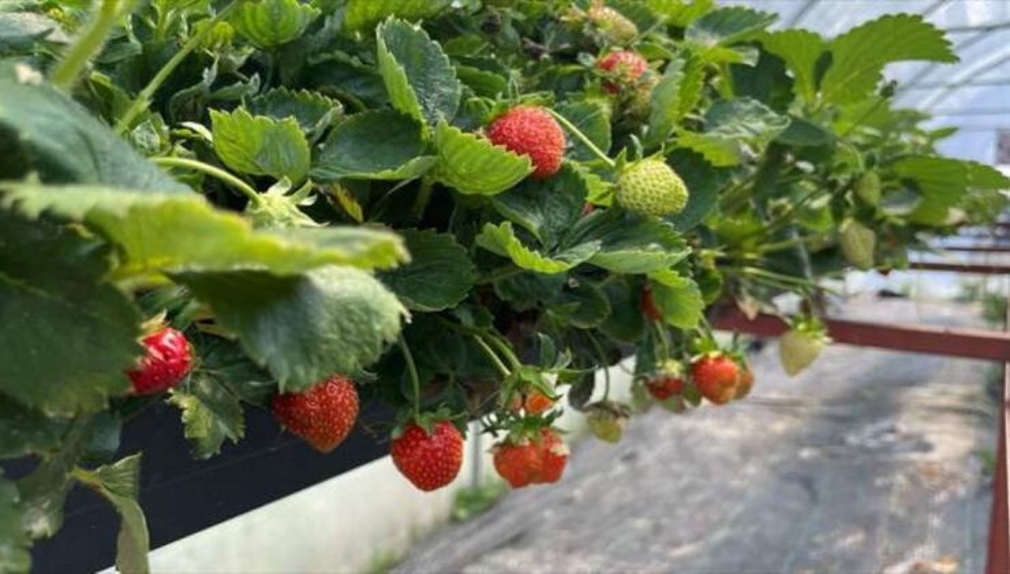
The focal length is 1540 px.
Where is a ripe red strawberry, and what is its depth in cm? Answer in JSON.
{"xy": [320, 412], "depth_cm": 57.9}
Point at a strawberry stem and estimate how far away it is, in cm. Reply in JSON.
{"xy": [212, 174], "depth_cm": 50.1}
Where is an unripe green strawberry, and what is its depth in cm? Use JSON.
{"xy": [651, 189], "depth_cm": 63.9}
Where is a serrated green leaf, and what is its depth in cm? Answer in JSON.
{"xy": [305, 319], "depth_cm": 40.9}
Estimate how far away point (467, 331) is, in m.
0.672
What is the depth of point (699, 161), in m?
0.751
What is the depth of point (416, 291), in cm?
58.1
